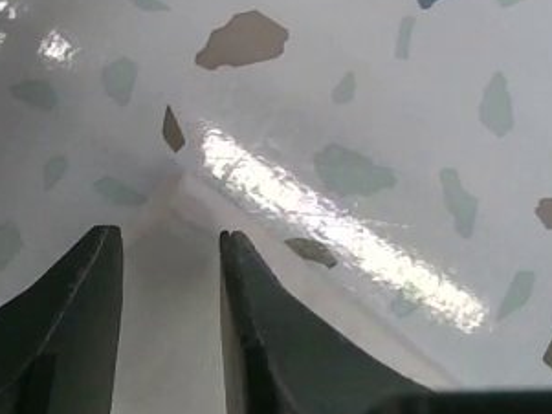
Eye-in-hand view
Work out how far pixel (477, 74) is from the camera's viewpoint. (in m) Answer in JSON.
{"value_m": 0.181}
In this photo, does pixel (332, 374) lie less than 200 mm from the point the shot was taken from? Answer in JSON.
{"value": true}
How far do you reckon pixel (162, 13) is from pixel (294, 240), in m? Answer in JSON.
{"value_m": 0.064}
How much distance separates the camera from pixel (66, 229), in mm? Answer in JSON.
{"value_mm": 167}
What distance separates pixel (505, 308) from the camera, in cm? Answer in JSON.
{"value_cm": 19.3}
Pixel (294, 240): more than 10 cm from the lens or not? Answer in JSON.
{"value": true}
